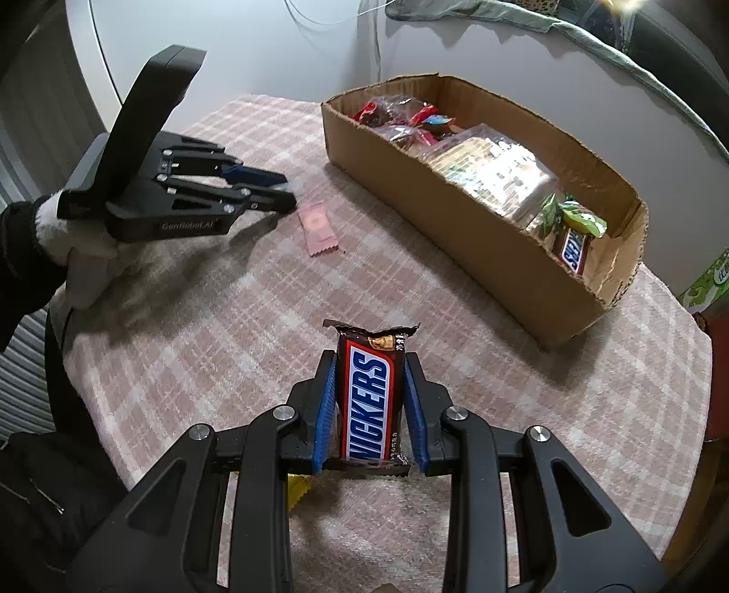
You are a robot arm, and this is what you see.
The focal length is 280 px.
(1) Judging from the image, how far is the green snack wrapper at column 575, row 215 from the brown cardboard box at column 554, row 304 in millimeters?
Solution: 88
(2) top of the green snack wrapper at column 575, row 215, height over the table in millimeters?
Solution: 47
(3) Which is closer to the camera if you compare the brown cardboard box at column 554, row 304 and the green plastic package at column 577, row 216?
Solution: brown cardboard box
